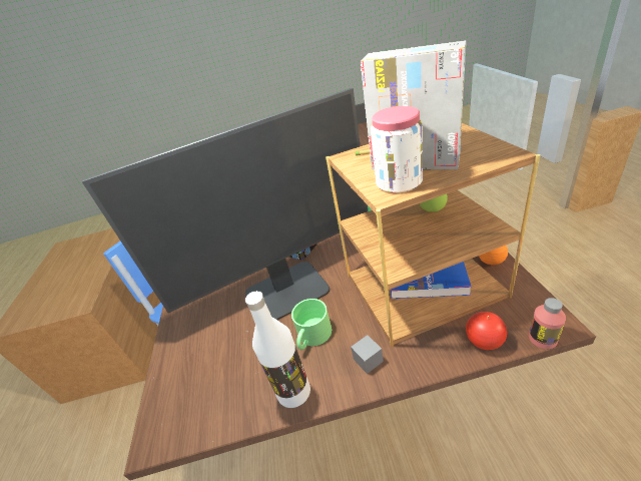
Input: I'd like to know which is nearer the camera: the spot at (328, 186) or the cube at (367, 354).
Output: The cube at (367, 354)
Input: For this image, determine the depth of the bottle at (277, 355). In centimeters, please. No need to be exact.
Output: About 65 centimeters
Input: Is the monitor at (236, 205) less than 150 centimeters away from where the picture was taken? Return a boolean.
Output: True
